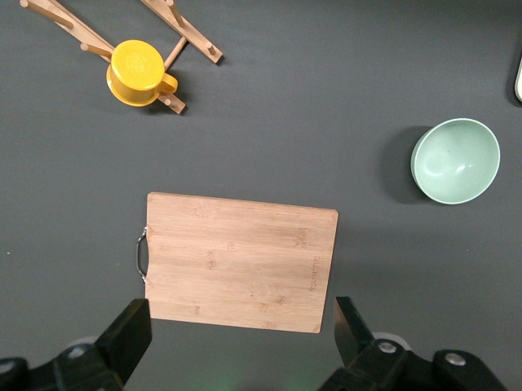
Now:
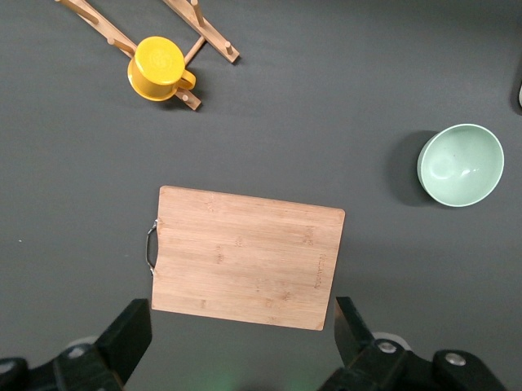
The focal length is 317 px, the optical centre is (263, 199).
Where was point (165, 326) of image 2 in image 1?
[160, 332]
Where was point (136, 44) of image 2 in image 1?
[114, 48]
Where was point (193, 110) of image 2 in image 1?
[178, 114]
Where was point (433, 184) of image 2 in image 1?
[427, 181]
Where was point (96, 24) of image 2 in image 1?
[71, 29]
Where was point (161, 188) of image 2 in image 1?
[149, 195]
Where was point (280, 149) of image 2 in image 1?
[269, 150]
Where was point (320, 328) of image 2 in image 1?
[317, 331]
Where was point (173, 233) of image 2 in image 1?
[163, 240]
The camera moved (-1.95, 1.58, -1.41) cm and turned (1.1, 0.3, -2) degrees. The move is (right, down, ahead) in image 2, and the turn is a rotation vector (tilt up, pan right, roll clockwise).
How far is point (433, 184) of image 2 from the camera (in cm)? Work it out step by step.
In image 1: (427, 181)
Lens distortion: small
Without the rotation = (427, 181) rotated by (-1.1, -0.3, 2) degrees = (425, 193)
Parallax in y = 193 - 184 = 9 px, too small to triangulate
Estimated depth ≈ 54.6 cm
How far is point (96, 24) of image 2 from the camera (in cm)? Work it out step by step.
In image 1: (71, 29)
Lens distortion: small
Without the rotation = (71, 29) rotated by (-1.1, -0.3, 2) degrees = (77, 30)
Parallax in x = 77 - 96 = -19 px
Pixels from centre = 77 - 263 = -186 px
Depth = (focal length * move right - pixels from centre * move ahead) / parallax = (317 * (-1.95) - (-186) * (-1.41)) / (-19) = (-618.15 - 262.26) / (-19) = -880.41 / (-19) = 46.3 cm
